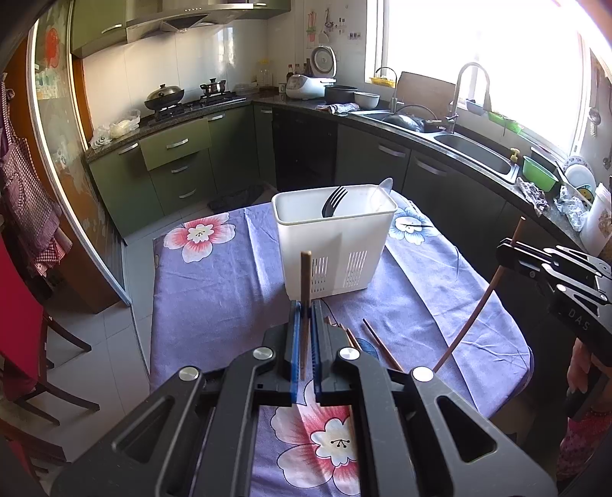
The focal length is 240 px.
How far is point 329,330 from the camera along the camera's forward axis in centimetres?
9.8

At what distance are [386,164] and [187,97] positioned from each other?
1.82 metres

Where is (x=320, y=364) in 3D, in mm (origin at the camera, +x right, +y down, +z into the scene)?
(6, 41, 79)

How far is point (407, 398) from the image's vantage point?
0.207 feet

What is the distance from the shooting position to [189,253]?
434mm

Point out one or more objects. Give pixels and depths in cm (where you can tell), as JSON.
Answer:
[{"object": "white caddy", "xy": [333, 245], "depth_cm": 27.8}, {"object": "dark countertop", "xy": [363, 122], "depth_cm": 87.6}, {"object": "tall faucet", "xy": [457, 93], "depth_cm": 77.1}, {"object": "window", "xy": [478, 50]}, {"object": "flowered purple tablecloth", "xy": [214, 275], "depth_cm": 39.5}, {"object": "steel sink", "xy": [474, 155]}]

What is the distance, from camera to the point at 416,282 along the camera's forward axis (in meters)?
0.38

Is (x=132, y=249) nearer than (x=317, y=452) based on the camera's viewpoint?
No

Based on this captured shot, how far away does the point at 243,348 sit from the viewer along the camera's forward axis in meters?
0.30

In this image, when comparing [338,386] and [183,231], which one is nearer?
[338,386]

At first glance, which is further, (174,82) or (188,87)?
(188,87)

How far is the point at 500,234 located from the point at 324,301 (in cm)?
69.8

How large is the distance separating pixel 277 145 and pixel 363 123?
78.8 cm

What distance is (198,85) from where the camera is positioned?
156.3 cm

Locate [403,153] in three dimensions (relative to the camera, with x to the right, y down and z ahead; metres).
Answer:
(0.386, -0.375, 0.802)

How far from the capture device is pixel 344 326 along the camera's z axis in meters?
0.33

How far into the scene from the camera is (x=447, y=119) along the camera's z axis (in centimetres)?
85.3

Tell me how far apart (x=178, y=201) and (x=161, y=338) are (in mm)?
1599
